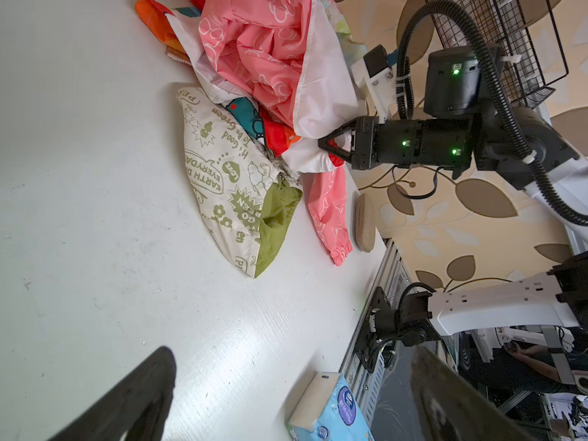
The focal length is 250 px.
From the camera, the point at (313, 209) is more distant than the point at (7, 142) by 12.0 inches.
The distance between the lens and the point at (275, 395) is 14.4 inches.
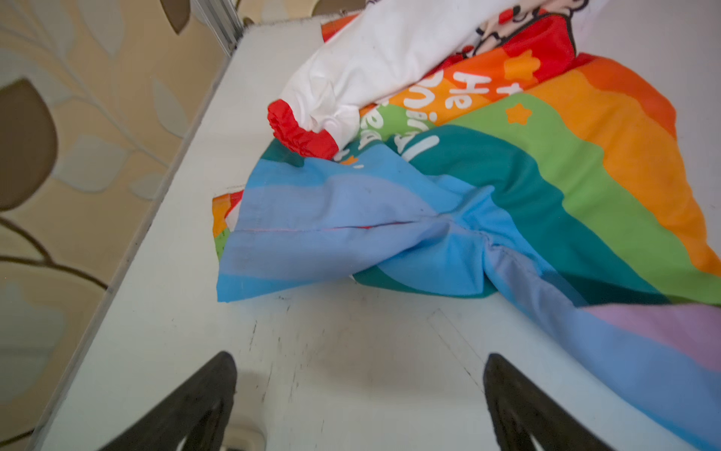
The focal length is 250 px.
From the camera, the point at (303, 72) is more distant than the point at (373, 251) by 3.0 inches.
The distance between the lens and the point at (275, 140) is 10.1 inches.
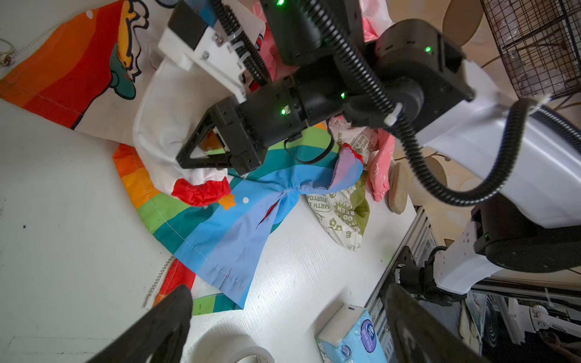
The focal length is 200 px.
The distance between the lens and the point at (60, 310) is 8.0 inches.
